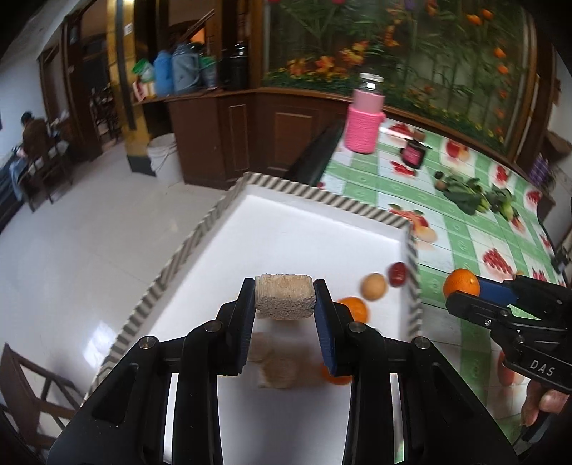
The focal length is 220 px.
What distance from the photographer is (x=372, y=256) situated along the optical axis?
24.6 cm

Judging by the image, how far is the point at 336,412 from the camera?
131 millimetres

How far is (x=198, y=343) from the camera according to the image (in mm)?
68

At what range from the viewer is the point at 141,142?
1.564 m

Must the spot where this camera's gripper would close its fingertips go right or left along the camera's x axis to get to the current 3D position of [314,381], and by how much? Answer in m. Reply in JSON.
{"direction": "right", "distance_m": 0.025}

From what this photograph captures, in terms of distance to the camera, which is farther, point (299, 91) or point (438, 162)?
point (299, 91)

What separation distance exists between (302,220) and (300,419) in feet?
0.729

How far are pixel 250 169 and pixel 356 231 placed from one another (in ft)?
4.686

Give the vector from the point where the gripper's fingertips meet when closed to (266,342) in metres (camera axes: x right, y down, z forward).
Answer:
(-0.012, 0.048, 0.024)

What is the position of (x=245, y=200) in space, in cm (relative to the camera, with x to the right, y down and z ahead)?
(-5.1, -4.6, 29.3)

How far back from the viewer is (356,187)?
365mm

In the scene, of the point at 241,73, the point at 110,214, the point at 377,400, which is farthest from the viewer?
the point at 110,214

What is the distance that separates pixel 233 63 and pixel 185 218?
105.0 cm

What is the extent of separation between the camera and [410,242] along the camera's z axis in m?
0.229

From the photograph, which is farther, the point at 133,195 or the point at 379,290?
the point at 133,195

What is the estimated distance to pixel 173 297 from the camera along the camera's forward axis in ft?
0.612

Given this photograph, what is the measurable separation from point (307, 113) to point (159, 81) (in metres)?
1.067

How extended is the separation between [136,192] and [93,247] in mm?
640

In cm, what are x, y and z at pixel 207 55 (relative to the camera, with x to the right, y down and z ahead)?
(-52.1, -122.4, 107.4)

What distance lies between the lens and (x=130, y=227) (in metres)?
1.305

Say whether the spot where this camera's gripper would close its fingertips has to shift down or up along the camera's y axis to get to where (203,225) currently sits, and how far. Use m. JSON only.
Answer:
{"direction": "up", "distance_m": 0.043}

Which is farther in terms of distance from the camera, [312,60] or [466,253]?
[312,60]

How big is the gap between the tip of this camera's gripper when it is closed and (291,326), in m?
0.071

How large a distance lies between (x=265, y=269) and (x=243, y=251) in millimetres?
33

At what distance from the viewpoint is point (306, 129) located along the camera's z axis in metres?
1.266

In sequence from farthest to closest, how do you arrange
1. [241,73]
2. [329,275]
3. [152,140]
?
[152,140], [241,73], [329,275]

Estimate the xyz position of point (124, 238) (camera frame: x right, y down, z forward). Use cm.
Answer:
(-109.4, 2.7, 123.4)
